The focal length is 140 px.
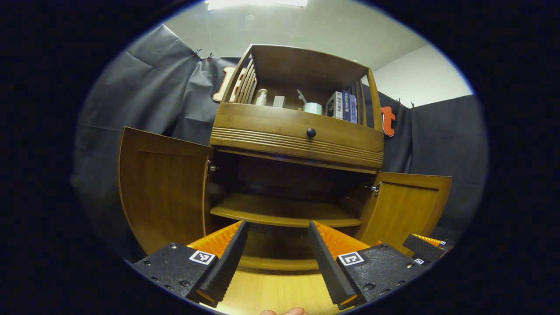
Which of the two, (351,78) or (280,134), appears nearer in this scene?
(280,134)

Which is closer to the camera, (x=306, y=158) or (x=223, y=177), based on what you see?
(x=306, y=158)

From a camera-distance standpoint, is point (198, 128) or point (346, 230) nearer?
point (346, 230)

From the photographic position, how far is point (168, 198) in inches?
7.78

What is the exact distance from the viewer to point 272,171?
694mm

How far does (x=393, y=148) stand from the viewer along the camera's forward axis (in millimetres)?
699

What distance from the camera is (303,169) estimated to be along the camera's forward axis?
719 mm

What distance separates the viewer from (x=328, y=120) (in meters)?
0.348

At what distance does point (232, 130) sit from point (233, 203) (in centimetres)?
30.6

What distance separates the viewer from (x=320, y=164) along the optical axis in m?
0.343

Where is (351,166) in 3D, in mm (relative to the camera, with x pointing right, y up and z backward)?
(191, -23, -341)

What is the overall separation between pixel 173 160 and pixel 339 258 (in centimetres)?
29.8

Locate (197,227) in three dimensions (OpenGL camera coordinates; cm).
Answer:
(-22.7, -21.2, -29.1)

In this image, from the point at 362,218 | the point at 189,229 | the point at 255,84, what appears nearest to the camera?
the point at 189,229

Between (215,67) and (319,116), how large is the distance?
35.26 inches

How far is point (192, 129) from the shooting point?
66.0 cm

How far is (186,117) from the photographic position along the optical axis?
64.8 centimetres

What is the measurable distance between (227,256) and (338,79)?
84.8 centimetres

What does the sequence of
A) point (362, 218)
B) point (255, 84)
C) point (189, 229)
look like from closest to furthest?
point (189, 229)
point (362, 218)
point (255, 84)

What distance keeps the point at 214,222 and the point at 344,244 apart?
1.437 ft

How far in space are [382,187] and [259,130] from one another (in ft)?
1.230

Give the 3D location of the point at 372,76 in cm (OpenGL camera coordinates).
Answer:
(40.9, 41.8, -41.7)

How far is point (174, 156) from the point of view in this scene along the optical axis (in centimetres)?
21.9
